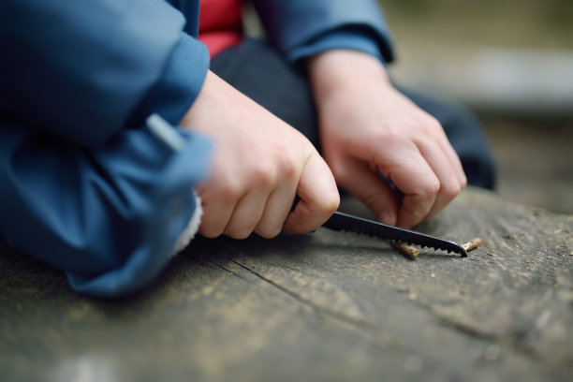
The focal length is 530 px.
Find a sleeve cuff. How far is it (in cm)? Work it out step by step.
Location: (338, 42)
Edges: (287, 53), (374, 40)
Apparent size = √((374 - 287)² + (53 - 40)²) = 88 px
Physical size ≈ 6.6 cm
Depth = focal length · physical size / apparent size = 530 · 6.6 / 88 = 39.8 cm
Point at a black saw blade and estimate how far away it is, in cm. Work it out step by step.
Location: (389, 233)
Edges: (328, 220), (466, 252)
Apparent size = √((466 - 328)² + (252 - 220)²) = 142 px
Physical size ≈ 8.4 cm
Depth = focal length · physical size / apparent size = 530 · 8.4 / 142 = 31.4 cm
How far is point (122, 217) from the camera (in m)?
0.245
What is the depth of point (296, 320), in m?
0.243
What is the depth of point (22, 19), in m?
0.233
